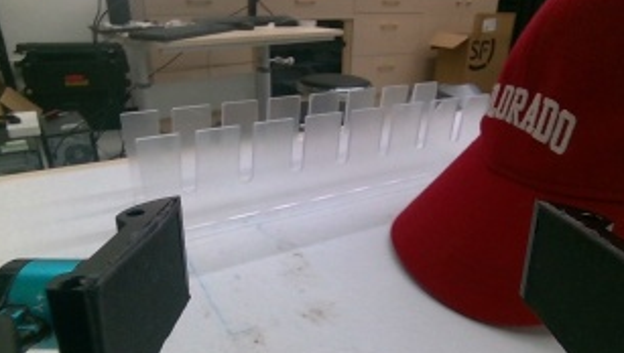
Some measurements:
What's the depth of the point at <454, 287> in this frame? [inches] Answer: approximately 8.9 in
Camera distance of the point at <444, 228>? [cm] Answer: approximately 24.3 cm
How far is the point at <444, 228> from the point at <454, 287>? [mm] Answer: approximately 34 mm
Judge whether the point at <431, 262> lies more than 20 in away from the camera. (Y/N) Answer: N
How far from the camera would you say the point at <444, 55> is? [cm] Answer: approximately 303.2 cm
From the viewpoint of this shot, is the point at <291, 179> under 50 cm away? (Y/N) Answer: Y
